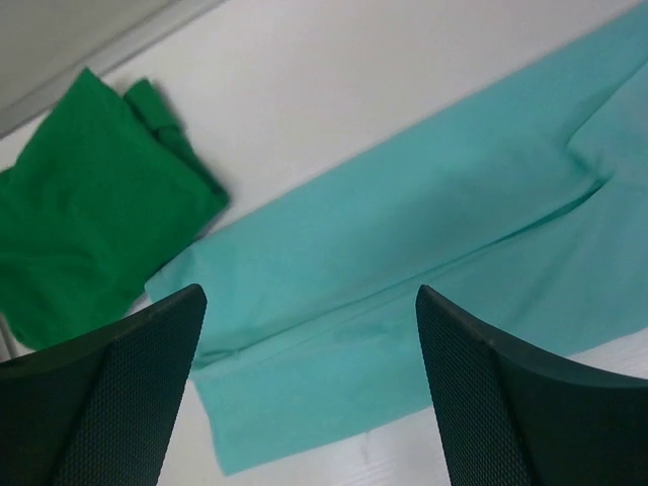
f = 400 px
Tell me the distance between the light teal t-shirt at pixel column 425, row 253 and the dark green t-shirt at pixel column 86, row 213. Answer: 0.301 metres
the surface at column 96, row 438 or the surface at column 564, row 68 nearer to camera Answer: The surface at column 96, row 438
Please report the distance between the lens and the surface at column 100, row 375. Answer: 0.082 metres
What's the camera's distance to the light teal t-shirt at pixel column 425, row 253? Answer: 0.320 metres
Estimate the camera's range to the dark green t-shirt at pixel column 86, row 213. Answer: 0.357 metres
